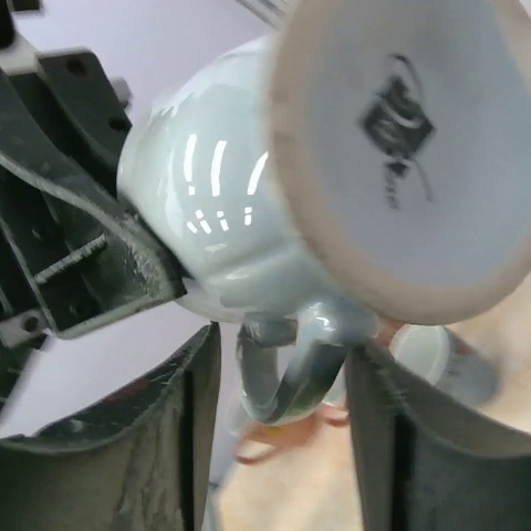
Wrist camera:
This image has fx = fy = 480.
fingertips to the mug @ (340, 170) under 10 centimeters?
yep

